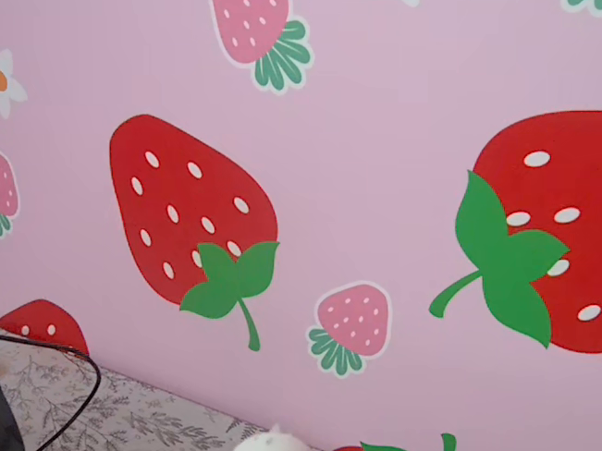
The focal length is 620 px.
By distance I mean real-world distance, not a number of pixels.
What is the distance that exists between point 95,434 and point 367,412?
27.2cm

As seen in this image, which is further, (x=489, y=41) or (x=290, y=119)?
(x=290, y=119)

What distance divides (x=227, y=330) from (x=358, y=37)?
0.923 ft

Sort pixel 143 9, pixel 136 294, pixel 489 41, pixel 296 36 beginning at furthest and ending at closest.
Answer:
pixel 136 294 → pixel 143 9 → pixel 296 36 → pixel 489 41

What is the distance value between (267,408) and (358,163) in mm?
261

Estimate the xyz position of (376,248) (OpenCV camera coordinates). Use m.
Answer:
(0.060, 0.020, 0.509)

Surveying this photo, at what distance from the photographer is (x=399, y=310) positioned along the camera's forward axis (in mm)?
519

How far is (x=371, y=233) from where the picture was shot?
50.7 cm

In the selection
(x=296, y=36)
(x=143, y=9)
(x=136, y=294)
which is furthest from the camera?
(x=136, y=294)

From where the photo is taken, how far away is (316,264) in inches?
21.13

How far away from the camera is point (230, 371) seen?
618 mm

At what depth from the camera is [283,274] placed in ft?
1.817

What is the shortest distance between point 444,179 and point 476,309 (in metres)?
0.100

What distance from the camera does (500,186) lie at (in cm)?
45.3

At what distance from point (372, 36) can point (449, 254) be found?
15.8cm

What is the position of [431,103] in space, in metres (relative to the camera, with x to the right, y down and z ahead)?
(0.090, -0.076, 0.456)

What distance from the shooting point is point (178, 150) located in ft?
1.826

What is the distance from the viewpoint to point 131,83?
55.3cm

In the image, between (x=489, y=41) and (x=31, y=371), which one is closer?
(x=489, y=41)

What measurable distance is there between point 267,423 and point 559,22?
417 millimetres

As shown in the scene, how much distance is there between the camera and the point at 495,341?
49.3 centimetres

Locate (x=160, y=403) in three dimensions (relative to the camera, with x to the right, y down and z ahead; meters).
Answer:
(-0.151, 0.179, 0.640)
